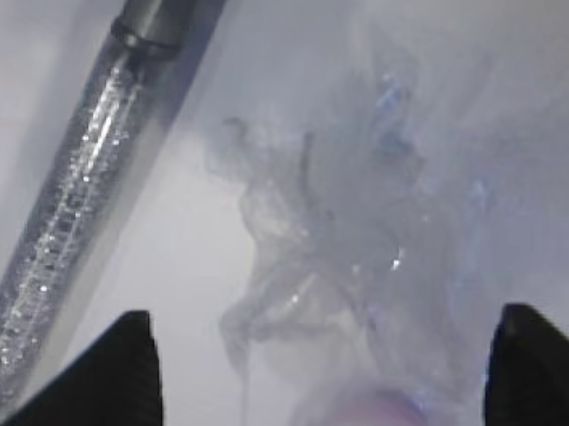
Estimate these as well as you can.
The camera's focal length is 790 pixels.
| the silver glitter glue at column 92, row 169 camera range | 6.5 inches |
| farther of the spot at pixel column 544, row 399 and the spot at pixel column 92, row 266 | the spot at pixel column 92, row 266 |
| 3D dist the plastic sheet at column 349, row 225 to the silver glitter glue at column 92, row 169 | 2.3 inches |
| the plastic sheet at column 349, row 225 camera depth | 7.1 inches |
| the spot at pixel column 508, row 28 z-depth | 6.4 inches |
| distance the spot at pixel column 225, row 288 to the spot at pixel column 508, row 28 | 3.4 inches |
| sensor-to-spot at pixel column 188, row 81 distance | 6.6 inches |
